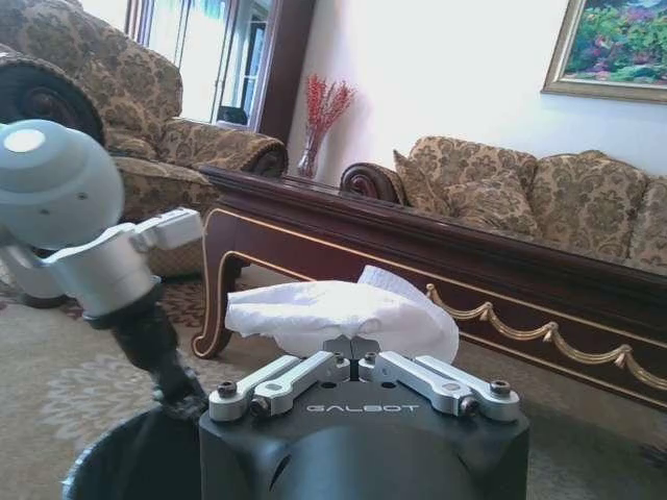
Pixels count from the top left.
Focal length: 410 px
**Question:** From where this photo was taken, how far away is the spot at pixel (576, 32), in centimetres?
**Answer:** 239.4 cm

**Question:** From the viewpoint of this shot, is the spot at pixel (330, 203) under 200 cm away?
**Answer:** yes

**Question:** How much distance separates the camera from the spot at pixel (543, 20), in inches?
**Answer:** 97.5 in

